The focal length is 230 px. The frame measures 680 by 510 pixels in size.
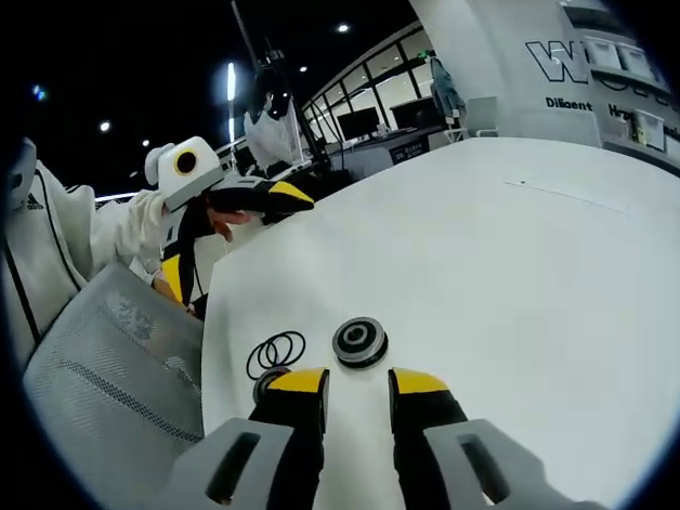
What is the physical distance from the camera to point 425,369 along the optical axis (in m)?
0.138

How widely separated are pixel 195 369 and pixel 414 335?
29.1 centimetres

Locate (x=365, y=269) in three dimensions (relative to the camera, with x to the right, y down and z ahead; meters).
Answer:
(0.031, 0.017, 0.275)

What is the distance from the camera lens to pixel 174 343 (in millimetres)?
248

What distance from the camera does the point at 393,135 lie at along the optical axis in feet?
6.855

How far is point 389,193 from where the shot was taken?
497 millimetres

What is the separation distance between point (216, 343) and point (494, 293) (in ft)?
1.062

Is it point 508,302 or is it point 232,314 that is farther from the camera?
point 232,314

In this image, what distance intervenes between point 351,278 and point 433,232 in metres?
0.127

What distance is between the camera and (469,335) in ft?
0.475

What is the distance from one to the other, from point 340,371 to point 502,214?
285 millimetres

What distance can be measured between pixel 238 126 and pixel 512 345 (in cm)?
548.3

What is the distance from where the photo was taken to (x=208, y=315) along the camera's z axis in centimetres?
33.3

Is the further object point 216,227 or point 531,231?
point 216,227

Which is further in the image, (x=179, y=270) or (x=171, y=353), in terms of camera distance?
(x=171, y=353)

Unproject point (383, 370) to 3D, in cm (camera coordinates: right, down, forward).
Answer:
(3.2, 8.5, 15.1)

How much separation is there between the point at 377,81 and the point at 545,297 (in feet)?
14.671

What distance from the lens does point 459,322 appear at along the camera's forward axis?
0.158 metres

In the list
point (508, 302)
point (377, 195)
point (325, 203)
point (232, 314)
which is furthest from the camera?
point (325, 203)

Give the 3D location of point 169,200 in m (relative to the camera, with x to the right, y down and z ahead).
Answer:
(-0.182, -0.059, 0.190)

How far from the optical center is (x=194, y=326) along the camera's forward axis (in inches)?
12.07

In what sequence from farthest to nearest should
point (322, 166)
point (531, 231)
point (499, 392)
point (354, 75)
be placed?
point (354, 75) > point (322, 166) > point (531, 231) > point (499, 392)

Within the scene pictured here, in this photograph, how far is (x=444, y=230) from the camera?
28.1cm
